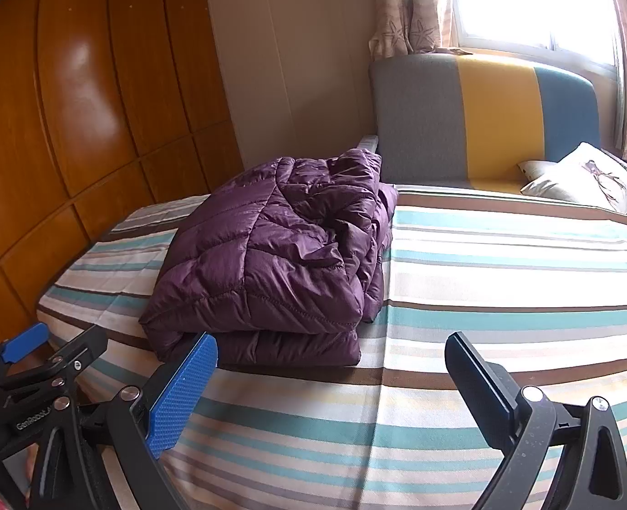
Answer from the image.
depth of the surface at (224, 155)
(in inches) Approx. 63.7 inches.
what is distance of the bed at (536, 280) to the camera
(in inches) Approx. 10.4 inches.
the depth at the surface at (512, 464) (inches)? Approx. 1.5 inches.
